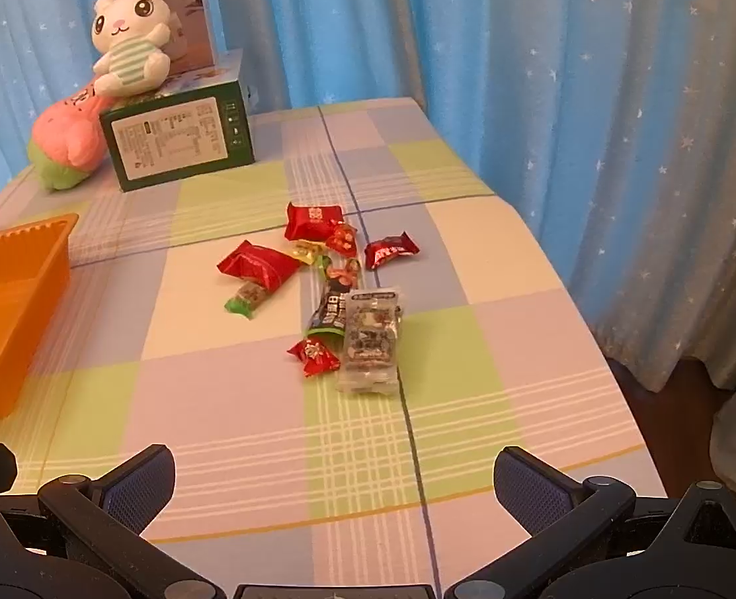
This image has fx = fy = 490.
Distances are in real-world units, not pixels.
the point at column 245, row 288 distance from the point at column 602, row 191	91 cm
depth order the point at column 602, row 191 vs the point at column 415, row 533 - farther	the point at column 602, row 191
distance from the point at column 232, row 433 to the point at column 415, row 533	15 cm
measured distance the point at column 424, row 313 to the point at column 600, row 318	104 cm
